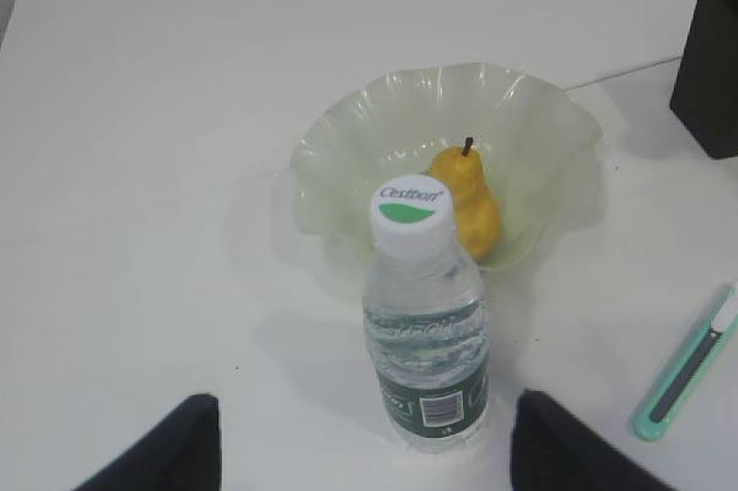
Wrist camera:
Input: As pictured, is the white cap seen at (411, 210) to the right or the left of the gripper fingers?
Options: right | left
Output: right
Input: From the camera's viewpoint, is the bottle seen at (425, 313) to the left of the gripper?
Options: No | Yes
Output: No
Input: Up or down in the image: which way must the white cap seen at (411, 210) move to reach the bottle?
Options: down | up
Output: down
